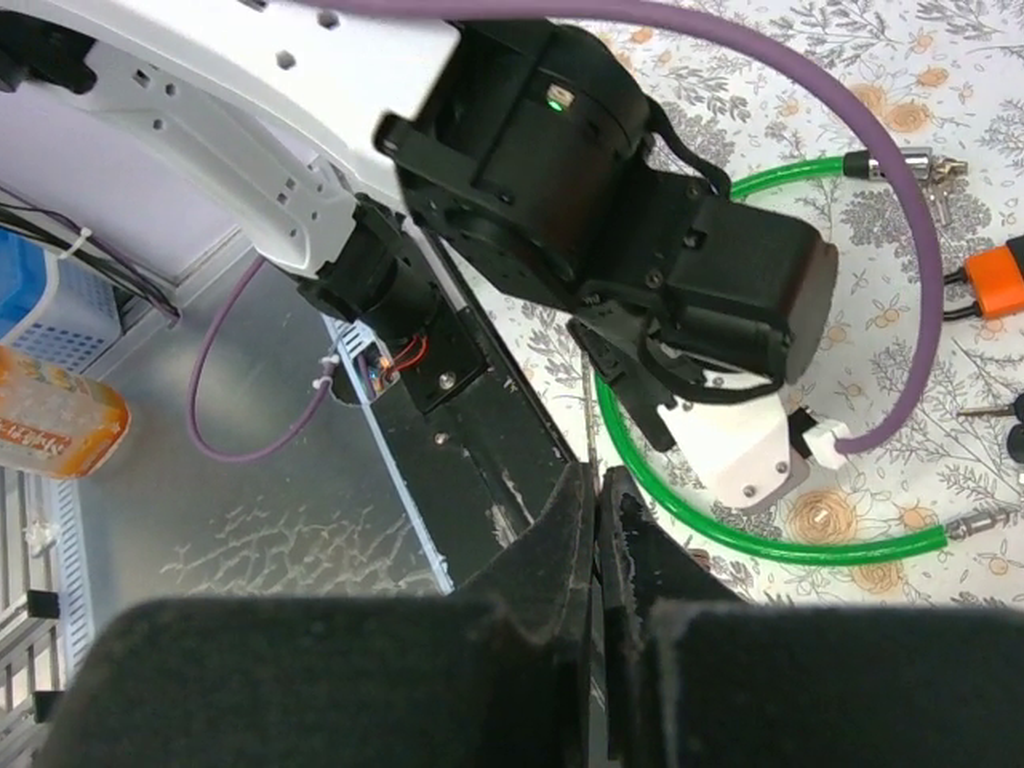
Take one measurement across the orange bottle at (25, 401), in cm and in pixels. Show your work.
True size: about 10.7 cm
Opposite edges: (8, 468), (37, 360)
Size in the image = sqrt((37 - 8)^2 + (468 - 360)^2) = 112 px
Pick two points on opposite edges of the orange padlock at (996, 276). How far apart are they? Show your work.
True size: about 4.3 cm
Opposite edges: (991, 250), (1005, 315)
Size in the image = sqrt((1005 - 991)^2 + (315 - 250)^2) = 66 px
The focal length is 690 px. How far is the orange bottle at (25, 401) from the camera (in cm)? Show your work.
Depth = focal length * true size / size in the image = 690 * 10.7 / 112 = 65.9 cm
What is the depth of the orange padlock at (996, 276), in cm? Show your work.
Depth = focal length * true size / size in the image = 690 * 4.3 / 66 = 45.0 cm
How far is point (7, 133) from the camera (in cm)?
62.7
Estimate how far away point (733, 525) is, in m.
0.445
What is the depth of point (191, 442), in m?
0.683
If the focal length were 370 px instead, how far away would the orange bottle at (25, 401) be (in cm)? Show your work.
Depth = focal length * true size / size in the image = 370 * 10.7 / 112 = 35.3 cm
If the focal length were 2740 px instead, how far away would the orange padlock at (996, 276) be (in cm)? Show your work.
Depth = focal length * true size / size in the image = 2740 * 4.3 / 66 = 178.5 cm
